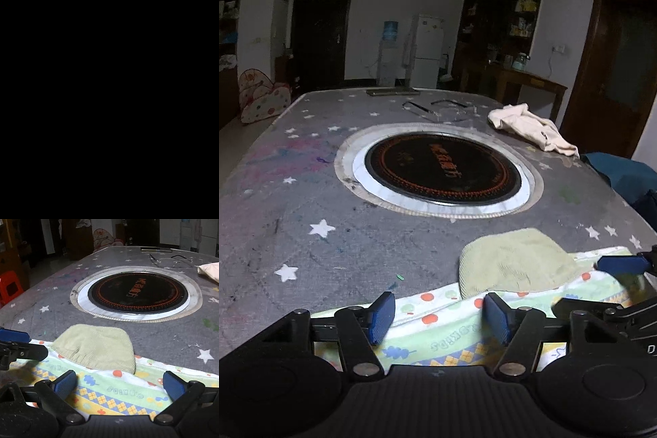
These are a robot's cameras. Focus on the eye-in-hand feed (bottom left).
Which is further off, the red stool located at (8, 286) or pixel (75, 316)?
The red stool located at (8, 286) is farther.
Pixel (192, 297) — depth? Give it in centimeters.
About 29.7 centimeters.
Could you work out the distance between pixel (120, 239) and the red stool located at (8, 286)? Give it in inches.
Roughly 117.5 inches.
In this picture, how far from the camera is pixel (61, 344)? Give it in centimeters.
Around 19.2 centimeters.
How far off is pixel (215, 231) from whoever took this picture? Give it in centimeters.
About 273.6 centimeters from the camera.
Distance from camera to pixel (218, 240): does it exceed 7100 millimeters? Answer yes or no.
no
